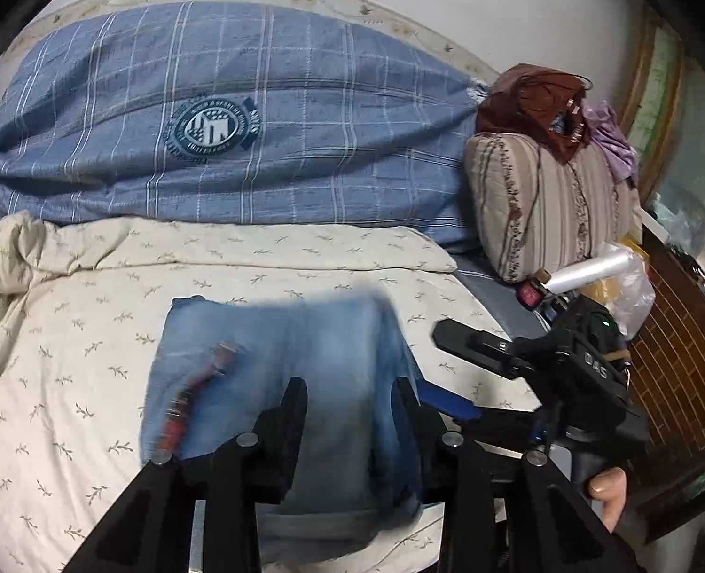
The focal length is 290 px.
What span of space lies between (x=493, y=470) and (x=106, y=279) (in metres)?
0.446

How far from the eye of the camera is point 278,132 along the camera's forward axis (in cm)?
42.8

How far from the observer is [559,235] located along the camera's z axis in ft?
1.719

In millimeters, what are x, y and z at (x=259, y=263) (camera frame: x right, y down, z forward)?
(-130, -34, 391)

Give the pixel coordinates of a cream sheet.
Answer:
(66, 364)

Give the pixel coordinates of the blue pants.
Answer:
(272, 364)

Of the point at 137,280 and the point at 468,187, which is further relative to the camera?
the point at 468,187

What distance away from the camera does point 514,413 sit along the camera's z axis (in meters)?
0.189

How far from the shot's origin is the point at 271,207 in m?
0.457

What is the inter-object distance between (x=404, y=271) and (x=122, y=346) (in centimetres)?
41.1

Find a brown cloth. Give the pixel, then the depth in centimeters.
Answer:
[536,100], 43.9 centimeters

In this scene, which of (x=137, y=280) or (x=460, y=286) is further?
(x=460, y=286)

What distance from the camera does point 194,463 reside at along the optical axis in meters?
0.063

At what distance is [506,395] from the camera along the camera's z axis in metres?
0.341

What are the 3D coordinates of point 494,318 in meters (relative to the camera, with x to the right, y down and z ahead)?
(0.253, 0.054, 0.468)

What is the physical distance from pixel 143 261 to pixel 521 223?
649mm

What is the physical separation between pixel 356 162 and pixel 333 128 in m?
0.077

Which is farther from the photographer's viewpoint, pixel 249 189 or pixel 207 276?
pixel 249 189

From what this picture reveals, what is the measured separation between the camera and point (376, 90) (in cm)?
47.0

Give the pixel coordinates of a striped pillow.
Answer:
(536,204)

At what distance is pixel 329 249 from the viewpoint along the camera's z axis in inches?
17.81

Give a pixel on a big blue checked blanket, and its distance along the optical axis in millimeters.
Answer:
(254, 144), 411 millimeters
